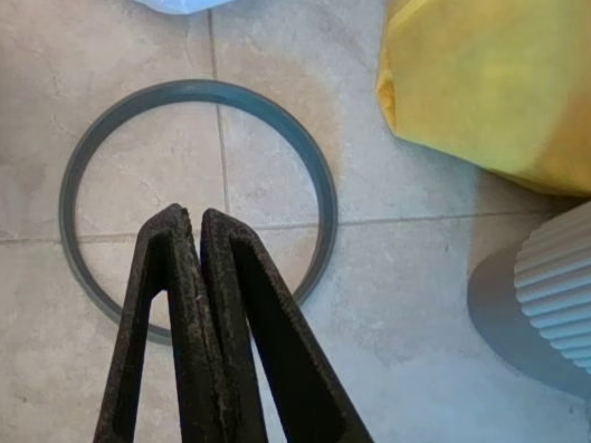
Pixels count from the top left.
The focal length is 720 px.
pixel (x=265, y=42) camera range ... 72.5 cm.
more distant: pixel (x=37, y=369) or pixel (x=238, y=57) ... Pixel (x=238, y=57).
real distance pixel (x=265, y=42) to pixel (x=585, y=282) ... 37.2 cm.
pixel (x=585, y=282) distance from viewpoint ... 51.9 cm.
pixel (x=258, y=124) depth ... 70.4 cm.
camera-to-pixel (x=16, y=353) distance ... 60.7 cm.
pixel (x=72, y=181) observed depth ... 65.1 cm.
